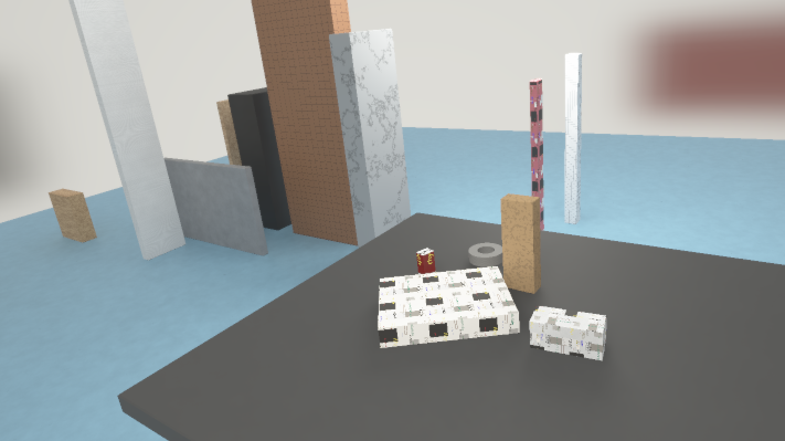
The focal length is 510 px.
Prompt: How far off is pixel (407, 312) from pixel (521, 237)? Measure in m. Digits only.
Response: 0.214

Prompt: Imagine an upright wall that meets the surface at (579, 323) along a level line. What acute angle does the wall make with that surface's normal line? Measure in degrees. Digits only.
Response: 2

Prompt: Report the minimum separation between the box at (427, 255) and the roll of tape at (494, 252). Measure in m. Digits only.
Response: 0.083

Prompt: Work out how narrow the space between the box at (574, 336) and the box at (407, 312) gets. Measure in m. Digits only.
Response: 0.022

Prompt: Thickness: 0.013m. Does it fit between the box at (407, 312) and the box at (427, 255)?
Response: Yes

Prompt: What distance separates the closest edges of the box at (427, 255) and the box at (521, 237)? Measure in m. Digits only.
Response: 0.121

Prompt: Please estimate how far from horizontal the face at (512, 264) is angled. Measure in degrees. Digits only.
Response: 90

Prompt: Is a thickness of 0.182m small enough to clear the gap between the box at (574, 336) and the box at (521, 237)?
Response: No

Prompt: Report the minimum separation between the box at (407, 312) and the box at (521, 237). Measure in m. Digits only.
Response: 0.007

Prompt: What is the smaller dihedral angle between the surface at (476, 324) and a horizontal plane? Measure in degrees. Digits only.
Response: 90

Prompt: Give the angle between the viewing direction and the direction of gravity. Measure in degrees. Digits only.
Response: 69

